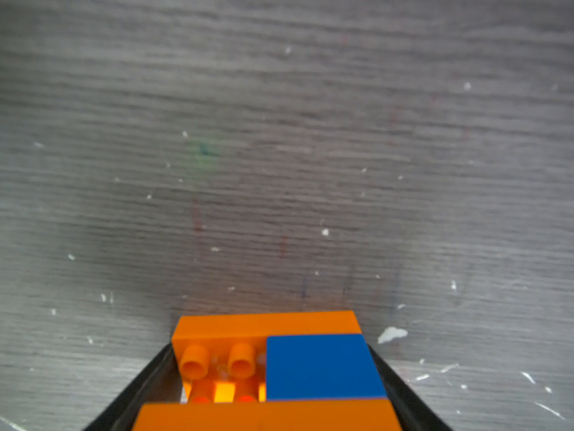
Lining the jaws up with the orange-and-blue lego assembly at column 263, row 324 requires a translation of 0.00m to the left and 0.02m up.
